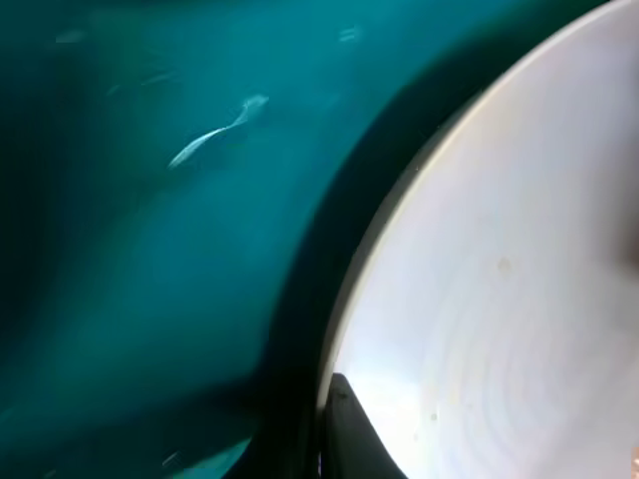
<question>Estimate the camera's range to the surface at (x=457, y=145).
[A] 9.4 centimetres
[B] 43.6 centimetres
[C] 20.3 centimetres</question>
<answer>A</answer>
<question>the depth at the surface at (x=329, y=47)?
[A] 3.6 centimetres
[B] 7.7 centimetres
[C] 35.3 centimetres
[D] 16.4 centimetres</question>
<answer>B</answer>
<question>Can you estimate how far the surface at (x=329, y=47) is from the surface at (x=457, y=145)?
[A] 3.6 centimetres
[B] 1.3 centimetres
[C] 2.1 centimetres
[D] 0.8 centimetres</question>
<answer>A</answer>
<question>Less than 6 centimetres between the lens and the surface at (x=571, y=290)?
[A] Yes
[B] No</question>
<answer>B</answer>
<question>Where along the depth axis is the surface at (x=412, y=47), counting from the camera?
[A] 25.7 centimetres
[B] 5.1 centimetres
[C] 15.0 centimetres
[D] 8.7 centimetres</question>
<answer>D</answer>
